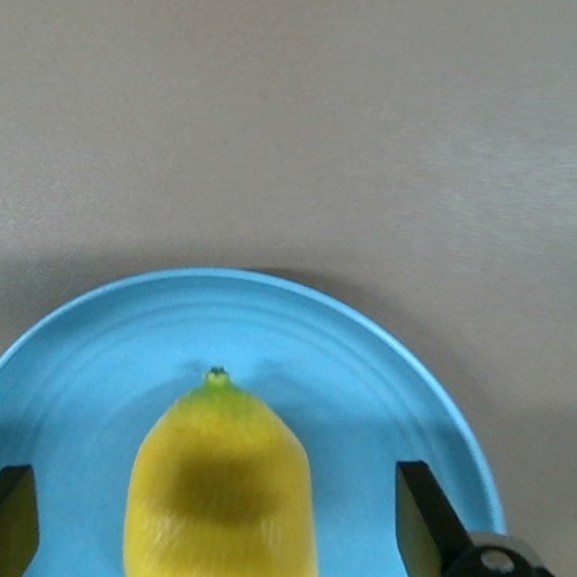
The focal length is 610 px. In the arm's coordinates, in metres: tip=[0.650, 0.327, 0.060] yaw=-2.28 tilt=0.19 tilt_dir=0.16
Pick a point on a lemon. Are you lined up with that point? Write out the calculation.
Lemon: pixel (219, 549)
Spot straight below the gripper: (224, 458)
Error right in the image ≈ 0.001 m
Error up in the image ≈ -0.021 m
Image right, in the arm's axes = (cos(yaw), sin(yaw)) = (cos(-2.28), sin(-2.28)) = (-0.651, -0.759)
Image up, in the arm's axes = (-sin(yaw), cos(yaw)) = (0.759, -0.651)
Move = error right × image right + error up × image up = 0.001 × (-0.651, -0.759) + (-0.021) × (0.759, -0.651) = (-0.017, 0.013) m
Target = tip + move = (0.650, 0.327) + (-0.017, 0.013) = (0.633, 0.340) m
Distance to move = √((-0.017)² + 0.013²) = 0.021 m
Lined up (within 0.02 m)? 0.021 ≥ 0.02, so no
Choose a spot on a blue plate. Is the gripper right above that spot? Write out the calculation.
Blue plate: pixel (73, 396)
Spot straight below the gripper: (224, 458)
Error right in the image ≈ -0.062 m
Error up in the image ≈ 0.008 m
Image right, in the arm's axes = (cos(yaw), sin(yaw)) = (cos(-2.28), sin(-2.28)) = (-0.651, -0.759)
Image up, in the arm's axes = (-sin(yaw), cos(yaw)) = (0.759, -0.651)
Move = error right × image right + error up × image up = -0.062 × (-0.651, -0.759) + 0.008 × (0.759, -0.651) = (0.046, 0.042) m
Target = tip + move = (0.650, 0.327) + (0.046, 0.042) = (0.696, 0.369) m
Distance to move = √(0.046² + 0.042²) = 0.062 m
Lined up (within 0.02 m)? 0.062 ≥ 0.02, so no
